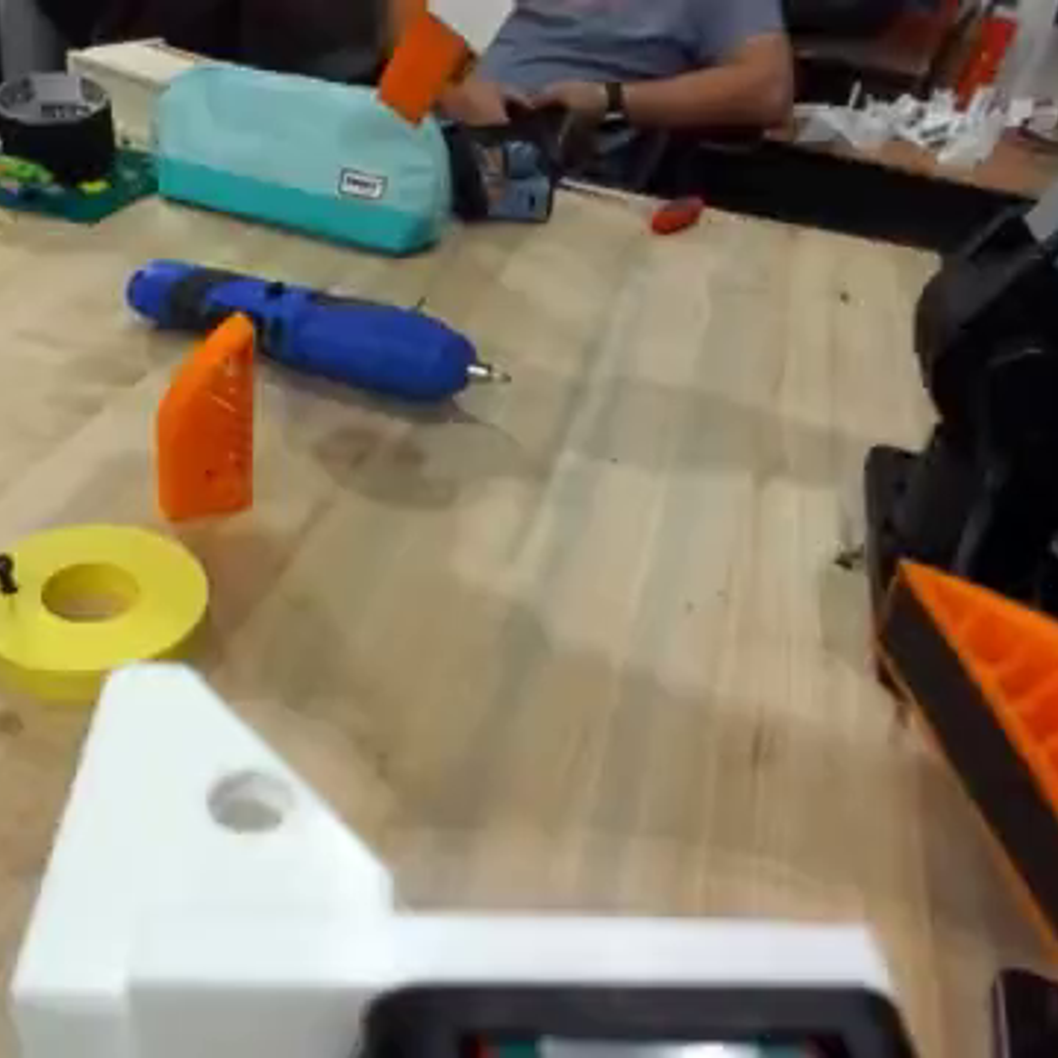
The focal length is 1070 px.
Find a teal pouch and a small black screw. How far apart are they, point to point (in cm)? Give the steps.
Teal pouch: at (307, 154), depth ≈ 76.1 cm
Small black screw: at (1, 571), depth ≈ 40.0 cm
Offset in the image plane ≈ 29.9 cm
Depth offset = 76.1 - 40.0 = 36.1 cm
Straight-line distance = √(offset in the image plane² + depth offset²) = √(29.9² + 36.1²) = 46.9 cm
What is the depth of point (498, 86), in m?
1.524
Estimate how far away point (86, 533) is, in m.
0.439
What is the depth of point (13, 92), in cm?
80.4
